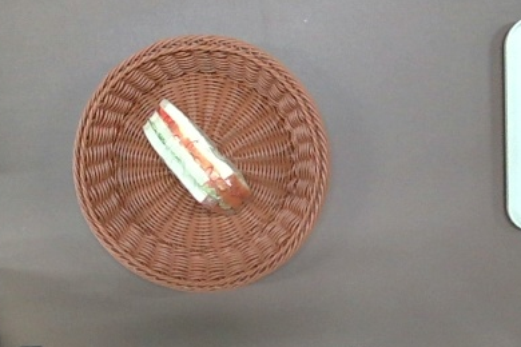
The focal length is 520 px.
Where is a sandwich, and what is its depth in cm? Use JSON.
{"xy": [197, 158], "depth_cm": 54.1}
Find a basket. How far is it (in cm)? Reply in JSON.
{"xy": [108, 198], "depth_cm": 62.4}
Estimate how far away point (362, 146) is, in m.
0.645
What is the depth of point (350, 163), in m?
0.648
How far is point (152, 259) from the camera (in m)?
0.622
